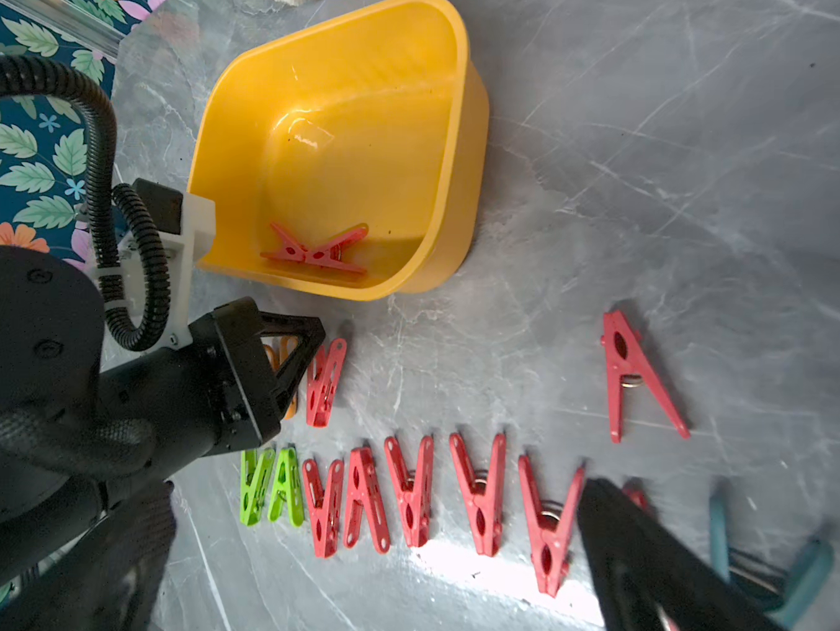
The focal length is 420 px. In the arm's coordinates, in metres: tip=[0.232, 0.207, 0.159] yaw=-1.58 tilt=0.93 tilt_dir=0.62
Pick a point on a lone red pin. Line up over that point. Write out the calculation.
Lone red pin: pixel (631, 371)
Going straight down, the gripper lands at: (551, 437)
Error right in the picture ≈ 0.040 m
Error up in the picture ≈ 0.029 m
Picture right, in the arm's axes = (cos(yaw), sin(yaw)) = (cos(-1.58), sin(-1.58)) = (-0.009, -1.000)
Picture up, in the arm's axes = (-sin(yaw), cos(yaw)) = (1.000, -0.009)
Move = error right * picture right + error up * picture up = 0.040 * (-0.009, -1.000) + 0.029 * (1.000, -0.009) = (0.029, -0.040) m
Goal = tip + move = (0.232, 0.207) + (0.029, -0.040) = (0.261, 0.167) m
Distance to move = sqrt(0.029^2 + (-0.040)^2) = 0.049 m
Lined up before the move (within 0.02 m)? 0.049 >= 0.02, so no
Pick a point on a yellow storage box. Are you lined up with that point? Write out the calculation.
Yellow storage box: pixel (363, 113)
Going straight down, the gripper lands at: (551, 437)
Error right in the picture ≈ -0.111 m
Error up in the picture ≈ 0.208 m
Picture right, in the arm's axes = (cos(yaw), sin(yaw)) = (cos(-1.58), sin(-1.58)) = (-0.009, -1.000)
Picture up, in the arm's axes = (-sin(yaw), cos(yaw)) = (1.000, -0.009)
Move = error right * picture right + error up * picture up = -0.111 * (-0.009, -1.000) + 0.208 * (1.000, -0.009) = (0.209, 0.109) m
Goal = tip + move = (0.232, 0.207) + (0.209, 0.109) = (0.441, 0.316) m
Distance to move = sqrt(0.209^2 + 0.109^2) = 0.236 m
Lined up (within 0.02 m)? 0.236 >= 0.02, so no
